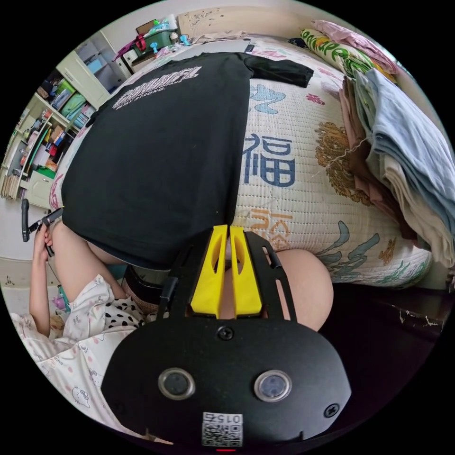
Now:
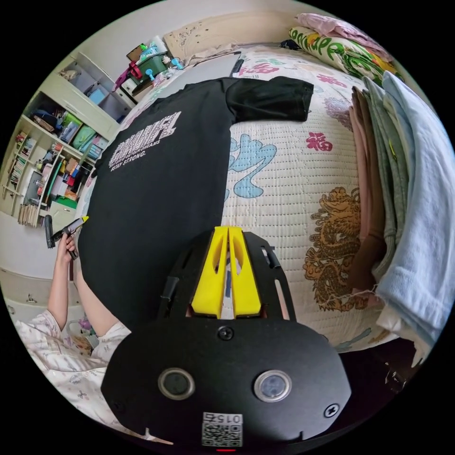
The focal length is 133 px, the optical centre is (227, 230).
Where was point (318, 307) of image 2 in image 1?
[334, 191]
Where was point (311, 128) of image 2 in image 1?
[310, 91]
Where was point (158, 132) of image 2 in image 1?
[178, 77]
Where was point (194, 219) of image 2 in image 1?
[223, 116]
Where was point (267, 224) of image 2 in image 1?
[283, 128]
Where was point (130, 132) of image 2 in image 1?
[138, 84]
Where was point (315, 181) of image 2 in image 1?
[314, 115]
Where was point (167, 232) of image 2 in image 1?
[193, 125]
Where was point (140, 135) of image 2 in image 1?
[154, 81]
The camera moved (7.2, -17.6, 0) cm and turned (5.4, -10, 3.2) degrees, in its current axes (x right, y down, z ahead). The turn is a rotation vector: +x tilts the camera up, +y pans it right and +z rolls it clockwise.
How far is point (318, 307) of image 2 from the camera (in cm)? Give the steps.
In image 1: (334, 191)
Lens distortion: too large to triangulate
Depth by eye ≈ 14.9 cm
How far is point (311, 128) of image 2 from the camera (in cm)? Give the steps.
In image 1: (310, 91)
Lens distortion: too large to triangulate
Depth by eye ≈ 19.9 cm
